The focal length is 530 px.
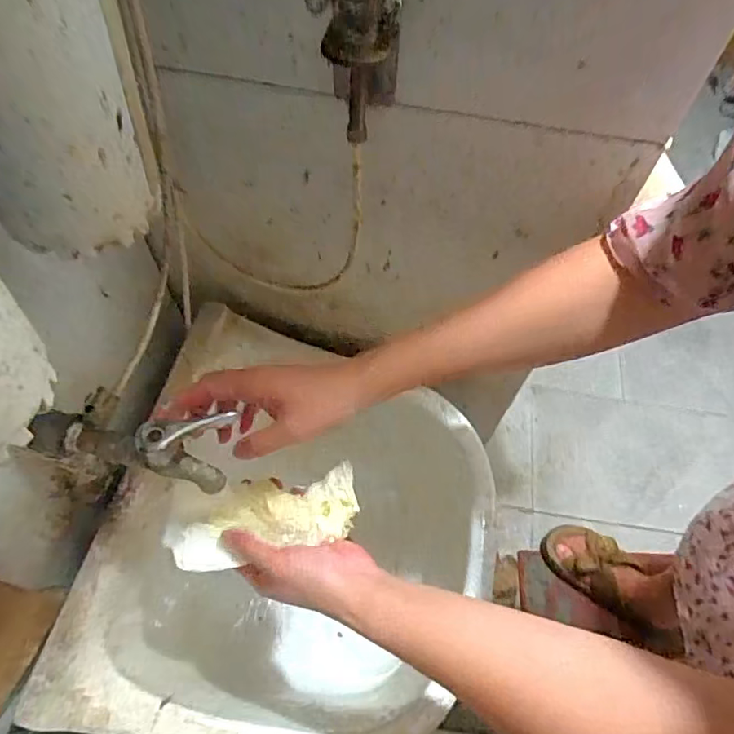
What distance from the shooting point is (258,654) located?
69.6 centimetres

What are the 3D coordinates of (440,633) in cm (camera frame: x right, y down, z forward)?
(5.0, 18.1, 36.2)

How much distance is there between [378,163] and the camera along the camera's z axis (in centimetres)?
42.9

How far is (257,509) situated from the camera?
0.47 meters

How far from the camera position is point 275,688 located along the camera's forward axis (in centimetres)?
66.4

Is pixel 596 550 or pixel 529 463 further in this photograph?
pixel 529 463

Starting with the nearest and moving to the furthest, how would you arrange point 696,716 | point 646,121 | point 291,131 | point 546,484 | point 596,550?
point 696,716
point 646,121
point 291,131
point 596,550
point 546,484

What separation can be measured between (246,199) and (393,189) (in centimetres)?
14.2

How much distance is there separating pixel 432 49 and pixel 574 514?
1.00 m

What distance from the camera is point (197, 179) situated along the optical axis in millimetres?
472

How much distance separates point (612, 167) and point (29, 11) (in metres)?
0.37

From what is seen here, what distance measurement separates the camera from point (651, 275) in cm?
35.2

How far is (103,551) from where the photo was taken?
486 millimetres

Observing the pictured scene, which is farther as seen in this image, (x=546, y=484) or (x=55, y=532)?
(x=546, y=484)

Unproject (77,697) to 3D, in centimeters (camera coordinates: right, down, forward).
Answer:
(-24.3, 27.8, 44.8)

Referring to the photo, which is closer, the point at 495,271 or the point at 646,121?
the point at 646,121

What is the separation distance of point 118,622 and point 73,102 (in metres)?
0.46

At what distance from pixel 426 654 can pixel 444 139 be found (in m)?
0.37

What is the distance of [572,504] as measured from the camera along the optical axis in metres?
1.11

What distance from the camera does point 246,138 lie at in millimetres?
428

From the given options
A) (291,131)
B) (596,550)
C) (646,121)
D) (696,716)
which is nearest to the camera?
(696,716)

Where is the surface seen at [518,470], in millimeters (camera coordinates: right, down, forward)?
(331, 226, 1164)

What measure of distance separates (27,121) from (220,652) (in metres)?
0.66
